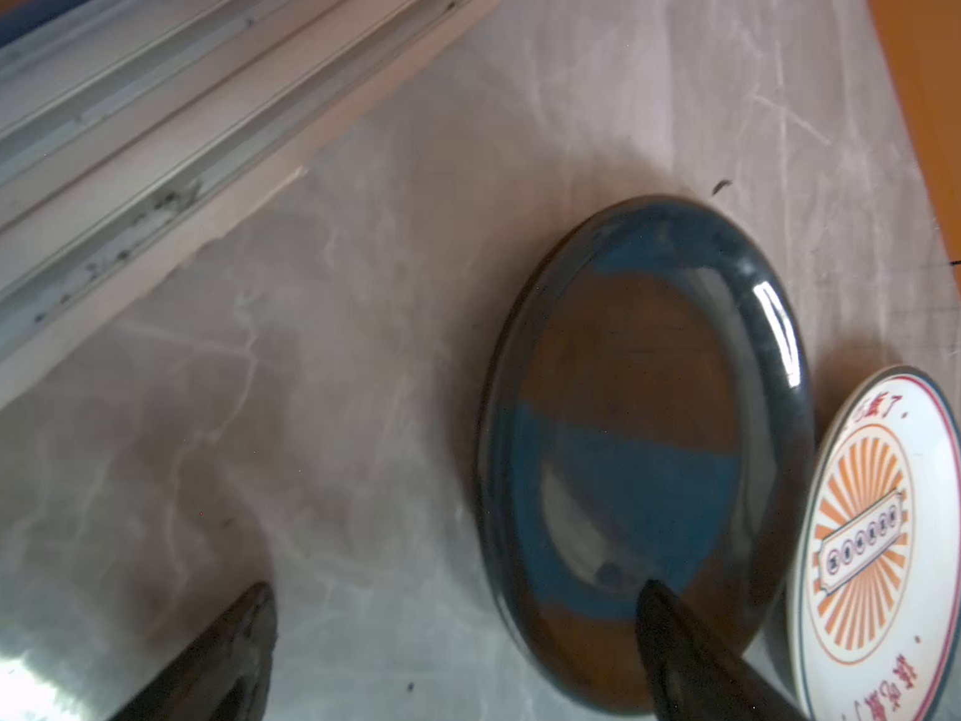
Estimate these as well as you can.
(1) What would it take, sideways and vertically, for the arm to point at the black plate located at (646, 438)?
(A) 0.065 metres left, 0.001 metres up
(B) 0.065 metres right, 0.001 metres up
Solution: B
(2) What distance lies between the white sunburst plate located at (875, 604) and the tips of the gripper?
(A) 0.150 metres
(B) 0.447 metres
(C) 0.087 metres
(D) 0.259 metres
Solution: D
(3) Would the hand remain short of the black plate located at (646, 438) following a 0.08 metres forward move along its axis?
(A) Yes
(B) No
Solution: B
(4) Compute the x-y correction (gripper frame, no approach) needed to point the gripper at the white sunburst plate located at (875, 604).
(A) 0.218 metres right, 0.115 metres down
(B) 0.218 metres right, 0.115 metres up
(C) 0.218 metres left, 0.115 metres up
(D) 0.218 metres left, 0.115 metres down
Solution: A
